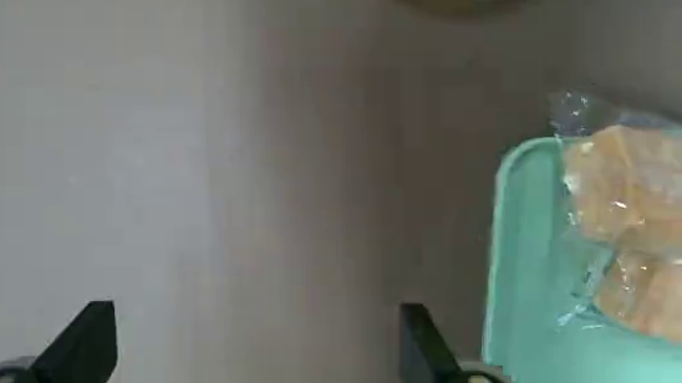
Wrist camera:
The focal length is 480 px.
How far are the gripper fingertips from the green tray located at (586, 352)? Measure in cm. Use a full sentence.
Answer:
Measured from the fingertips, the green tray is 38.2 centimetres away.
